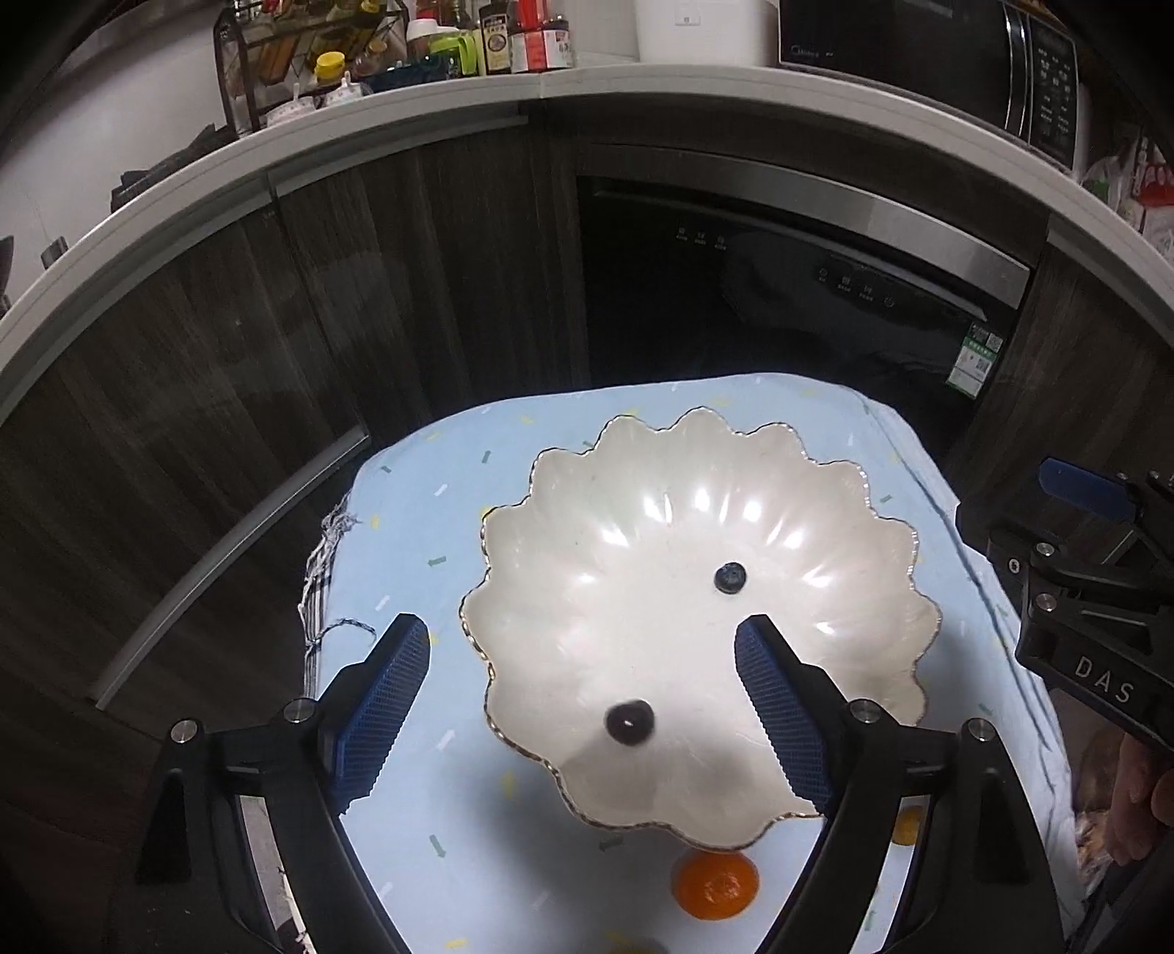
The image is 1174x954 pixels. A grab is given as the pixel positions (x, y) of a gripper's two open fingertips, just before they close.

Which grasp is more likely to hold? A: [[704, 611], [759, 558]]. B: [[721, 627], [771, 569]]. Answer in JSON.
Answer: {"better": "A", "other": "slips"}

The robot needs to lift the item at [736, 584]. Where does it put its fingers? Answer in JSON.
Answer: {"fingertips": [[702, 569], [756, 593]]}

